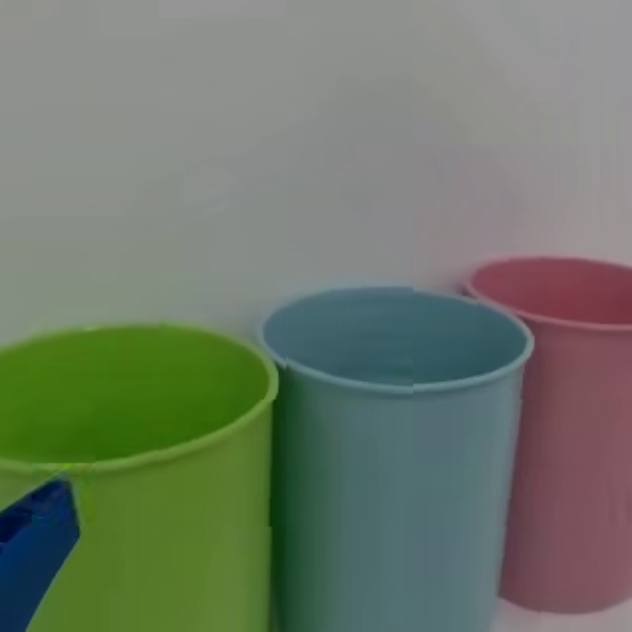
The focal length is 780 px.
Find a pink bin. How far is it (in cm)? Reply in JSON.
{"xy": [601, 380], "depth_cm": 50.4}
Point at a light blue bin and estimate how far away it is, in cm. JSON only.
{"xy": [392, 464], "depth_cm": 41.1}
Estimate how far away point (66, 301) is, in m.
0.454
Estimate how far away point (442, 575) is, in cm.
44.3
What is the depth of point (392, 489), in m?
0.416
